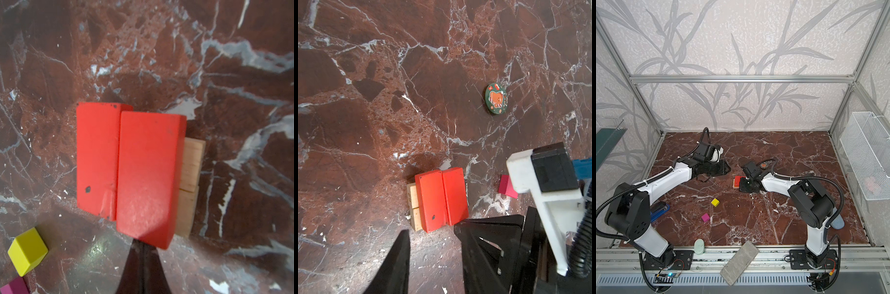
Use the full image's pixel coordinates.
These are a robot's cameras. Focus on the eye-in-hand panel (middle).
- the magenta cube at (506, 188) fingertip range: 207 mm
